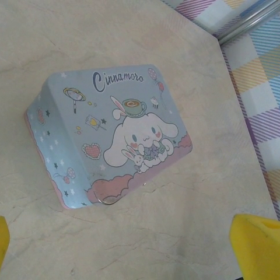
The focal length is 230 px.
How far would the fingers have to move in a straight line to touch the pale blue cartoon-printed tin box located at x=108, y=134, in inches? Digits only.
5.4
